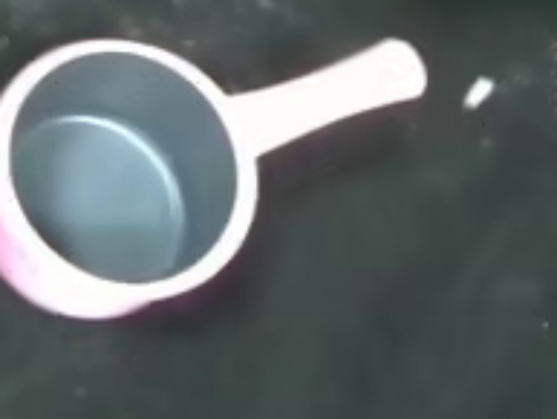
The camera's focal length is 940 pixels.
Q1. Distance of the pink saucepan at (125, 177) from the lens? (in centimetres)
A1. 35.3

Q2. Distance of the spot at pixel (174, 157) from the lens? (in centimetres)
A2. 35.3

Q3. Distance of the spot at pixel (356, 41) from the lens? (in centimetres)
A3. 42.1

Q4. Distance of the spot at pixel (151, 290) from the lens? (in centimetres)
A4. 28.6

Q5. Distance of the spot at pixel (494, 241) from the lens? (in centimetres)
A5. 41.9

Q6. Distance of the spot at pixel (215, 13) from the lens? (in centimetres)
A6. 39.4

